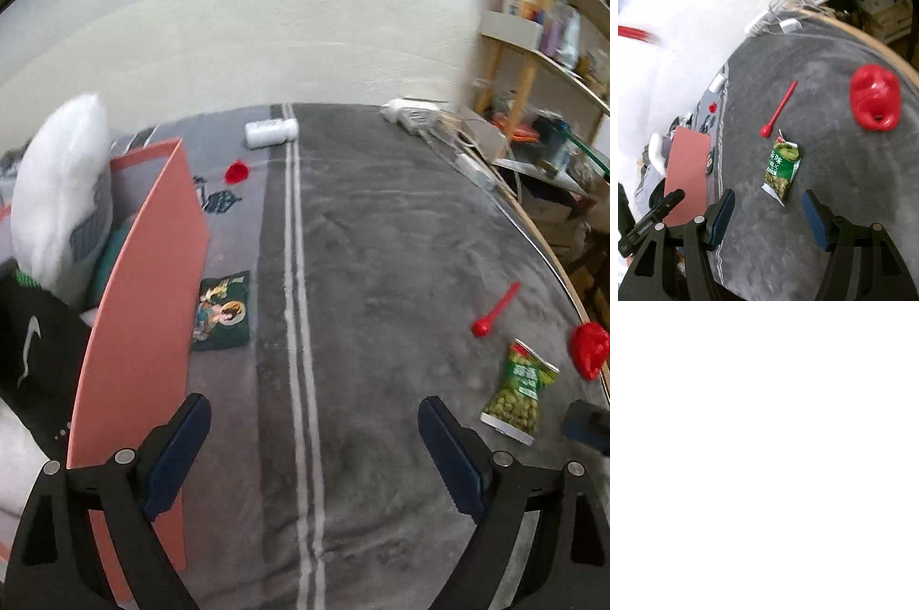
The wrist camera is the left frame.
Between the point at <382, 192> and the power strip at <409, 111>, the greater distance from the camera belongs to the power strip at <409, 111>.
The green picture card at <222, 313> is at a depth of 259 mm.
The pink container at <146, 300> is at a depth of 166 mm.
Of the point at <388, 282> and the white bottle at <271, 132>, the more distant from the viewpoint is the white bottle at <271, 132>.
As the crow flies, the green picture card at <222, 313> to the power strip at <409, 111> is 506 mm.
Looking through the camera, the point at <88, 446> is about 88 mm away.
The distance from the pink container at <146, 300> to the point at <382, 192> is 314 mm.
